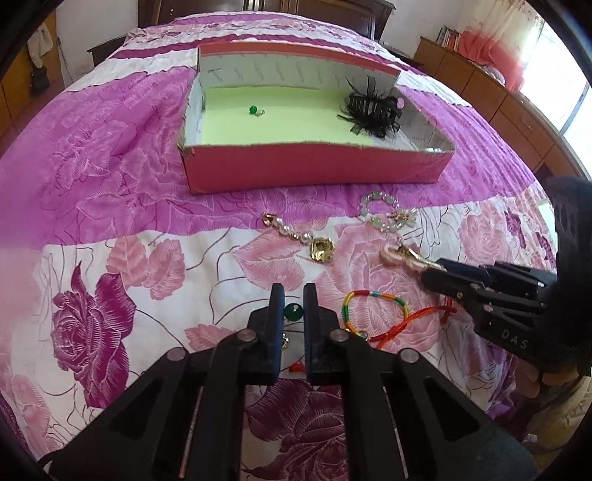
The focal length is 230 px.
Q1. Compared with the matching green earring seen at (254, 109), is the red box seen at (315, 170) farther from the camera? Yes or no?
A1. no

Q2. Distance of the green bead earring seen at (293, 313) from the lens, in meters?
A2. approx. 0.125 m

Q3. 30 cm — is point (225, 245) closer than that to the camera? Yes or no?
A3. yes

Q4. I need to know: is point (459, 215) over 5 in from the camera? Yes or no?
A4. yes

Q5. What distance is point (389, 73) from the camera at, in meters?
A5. approx. 0.237 m

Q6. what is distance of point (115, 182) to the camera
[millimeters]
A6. approx. 154 mm

